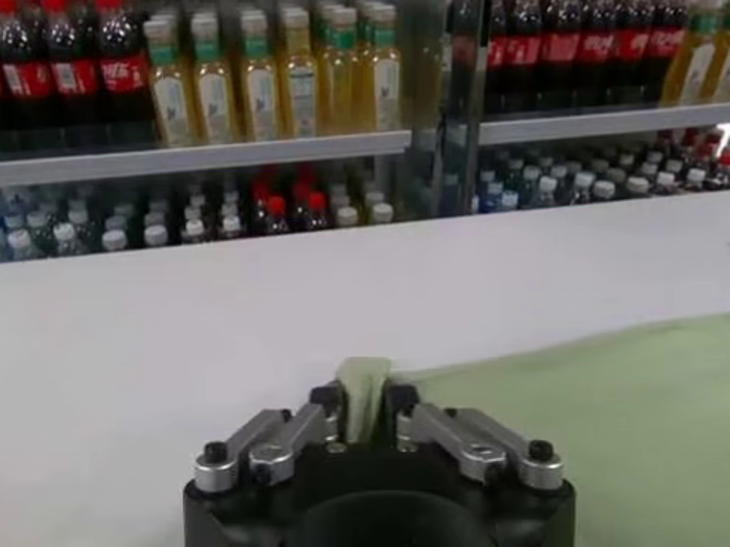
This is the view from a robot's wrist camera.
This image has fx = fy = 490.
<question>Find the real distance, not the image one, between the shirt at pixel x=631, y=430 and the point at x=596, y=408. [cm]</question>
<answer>Around 1.9 cm</answer>
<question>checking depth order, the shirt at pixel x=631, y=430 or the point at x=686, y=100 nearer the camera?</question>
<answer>The shirt at pixel x=631, y=430</answer>
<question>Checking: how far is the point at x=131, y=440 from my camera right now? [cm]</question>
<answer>Around 21.0 cm</answer>
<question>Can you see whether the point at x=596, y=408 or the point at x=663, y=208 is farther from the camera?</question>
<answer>The point at x=663, y=208</answer>
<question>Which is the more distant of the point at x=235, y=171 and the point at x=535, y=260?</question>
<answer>The point at x=235, y=171</answer>
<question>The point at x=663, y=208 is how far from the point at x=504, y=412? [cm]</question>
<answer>Around 28.1 cm</answer>
